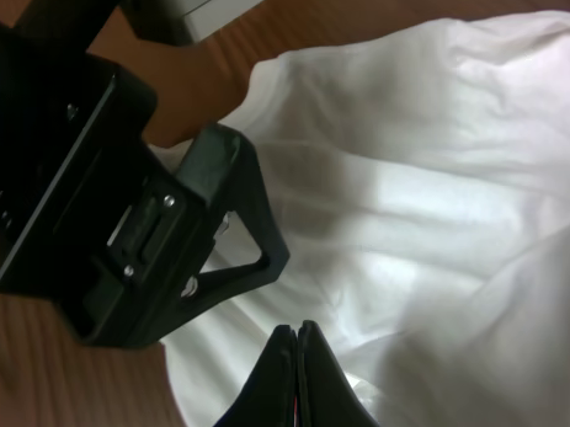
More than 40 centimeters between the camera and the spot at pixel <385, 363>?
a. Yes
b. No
b
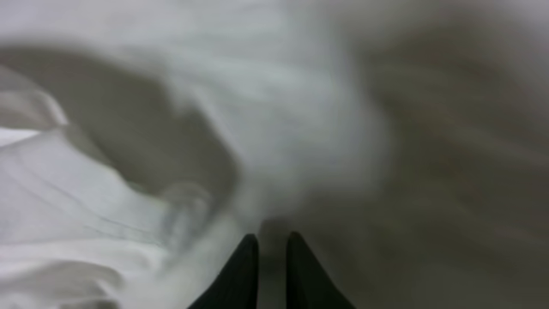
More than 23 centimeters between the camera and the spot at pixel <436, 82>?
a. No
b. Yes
a
